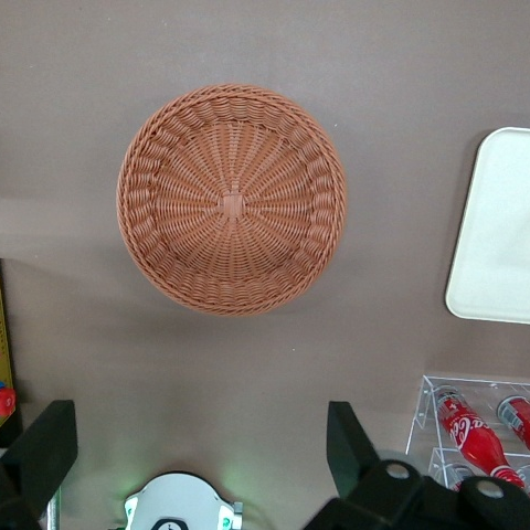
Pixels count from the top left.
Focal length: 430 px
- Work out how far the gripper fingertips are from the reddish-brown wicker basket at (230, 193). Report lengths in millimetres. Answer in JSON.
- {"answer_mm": 447}
